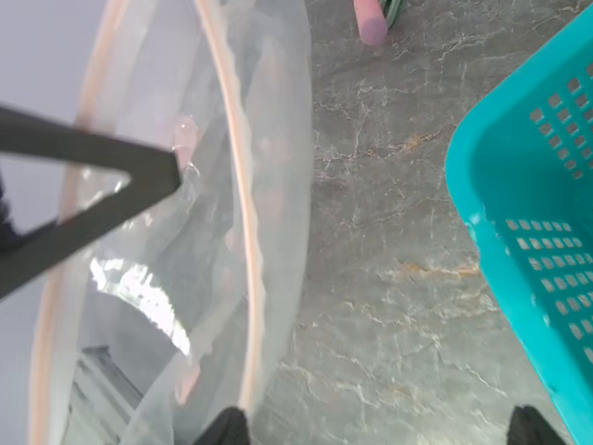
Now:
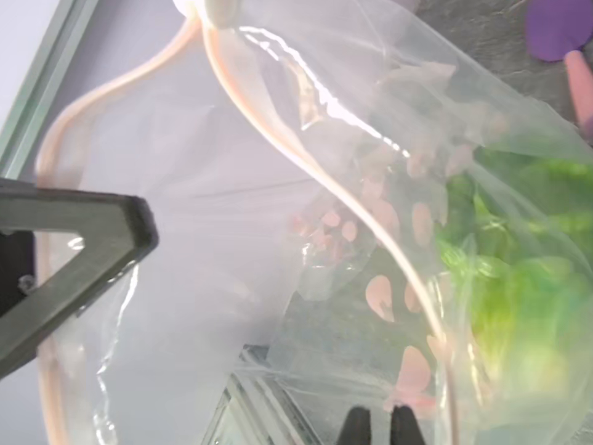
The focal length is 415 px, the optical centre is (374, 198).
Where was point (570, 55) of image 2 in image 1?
out of view
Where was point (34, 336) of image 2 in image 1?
moved
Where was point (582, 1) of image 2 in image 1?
out of view
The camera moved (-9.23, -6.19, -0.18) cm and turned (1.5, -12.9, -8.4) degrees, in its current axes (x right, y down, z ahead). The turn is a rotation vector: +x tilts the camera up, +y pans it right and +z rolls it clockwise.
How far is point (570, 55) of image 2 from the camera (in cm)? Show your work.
In image 1: out of view, so can't triangulate
Depth ≈ 41.4 cm
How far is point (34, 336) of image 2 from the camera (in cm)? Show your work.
In image 1: it moved, so can't triangulate
Depth ≈ 11.0 cm
